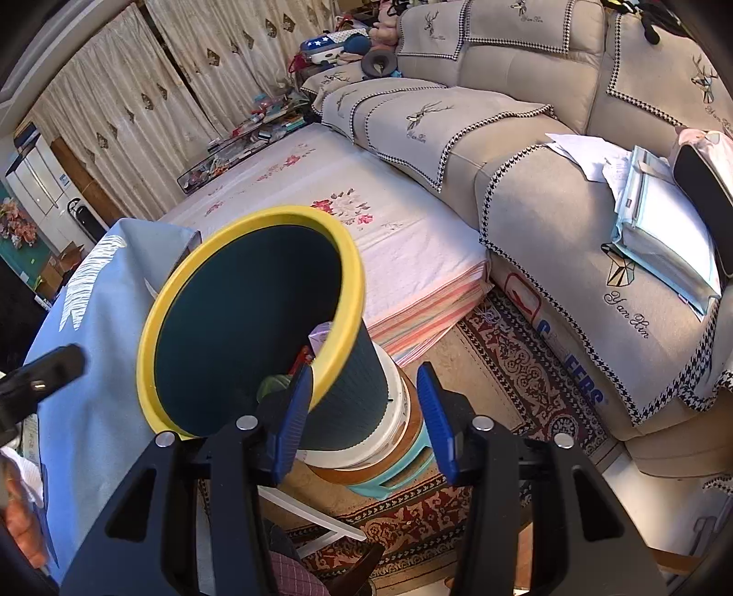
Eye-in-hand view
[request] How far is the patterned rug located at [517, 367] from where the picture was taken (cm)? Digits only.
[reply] 73.2
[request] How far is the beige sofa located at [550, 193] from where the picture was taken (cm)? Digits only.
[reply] 45.3
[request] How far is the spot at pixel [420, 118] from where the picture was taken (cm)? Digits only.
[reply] 78.0
